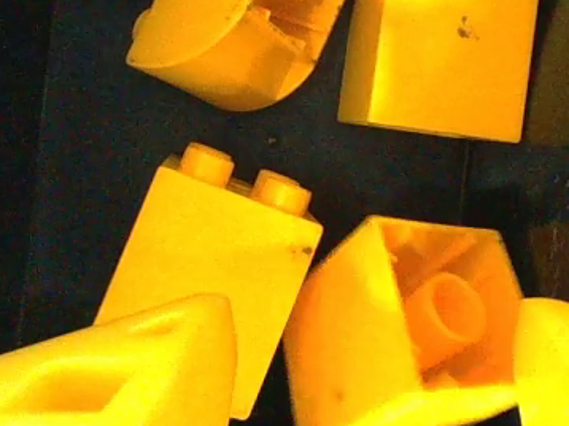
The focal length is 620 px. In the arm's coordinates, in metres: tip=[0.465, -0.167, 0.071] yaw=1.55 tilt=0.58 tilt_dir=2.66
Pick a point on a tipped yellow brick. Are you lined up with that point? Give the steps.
Tipped yellow brick: pixel (404, 337)
Where the gripper would land: (353, 304)
Error right in the picture ≈ 0.006 m
Error up in the picture ≈ -0.003 m
Picture right, in the arm's axes = (cos(yaw), sin(yaw)) = (cos(1.55), sin(1.55)) = (0.021, 1.000)
Picture up, in the arm's axes = (-sin(yaw), cos(yaw)) = (-1.000, 0.021)
Move = error right · picture right + error up · picture up = 0.006 · (0.021, 1.000) + (-0.003) · (-1.000, 0.021) = (0.003, 0.006) m
Goal = tip + move = (0.465, -0.167) + (0.003, 0.006) = (0.468, -0.161) m
Length of the move = √(0.003² + 0.006²) = 0.007 m
Lined up (within 0.02 m)? 0.007 < 0.02, so yes
